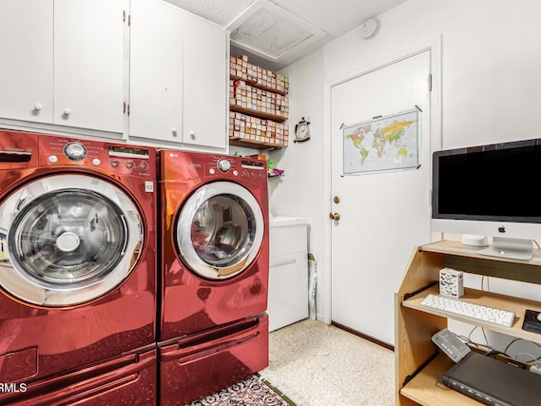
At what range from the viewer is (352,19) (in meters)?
2.14

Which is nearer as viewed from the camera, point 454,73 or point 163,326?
point 163,326

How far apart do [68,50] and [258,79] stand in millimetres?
1440

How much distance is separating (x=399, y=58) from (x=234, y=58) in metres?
1.28

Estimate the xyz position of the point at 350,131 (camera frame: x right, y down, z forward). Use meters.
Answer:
(0.64, -0.58, 2.29)

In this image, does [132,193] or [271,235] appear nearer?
[132,193]

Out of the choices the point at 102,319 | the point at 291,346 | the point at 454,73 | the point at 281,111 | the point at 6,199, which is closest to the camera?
the point at 6,199

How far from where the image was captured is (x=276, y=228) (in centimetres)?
231

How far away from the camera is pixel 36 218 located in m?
1.10

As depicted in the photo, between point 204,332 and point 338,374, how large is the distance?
89 centimetres

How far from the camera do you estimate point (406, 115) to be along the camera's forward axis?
1965 mm

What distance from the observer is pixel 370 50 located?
7.10 ft

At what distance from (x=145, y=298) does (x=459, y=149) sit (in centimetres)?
161

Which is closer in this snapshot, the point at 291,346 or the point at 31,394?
the point at 31,394

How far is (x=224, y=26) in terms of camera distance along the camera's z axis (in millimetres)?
2157

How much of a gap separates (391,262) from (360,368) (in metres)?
0.73

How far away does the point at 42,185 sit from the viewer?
107cm

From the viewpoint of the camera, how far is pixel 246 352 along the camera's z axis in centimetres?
165

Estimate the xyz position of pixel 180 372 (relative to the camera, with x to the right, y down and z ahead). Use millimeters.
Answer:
(-453, 847, 1398)

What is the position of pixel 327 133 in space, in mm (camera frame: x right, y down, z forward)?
(491, -600, 2447)

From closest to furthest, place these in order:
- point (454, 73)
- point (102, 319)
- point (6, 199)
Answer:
point (6, 199), point (102, 319), point (454, 73)

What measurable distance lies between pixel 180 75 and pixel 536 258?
2.16m

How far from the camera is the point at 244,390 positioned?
157cm
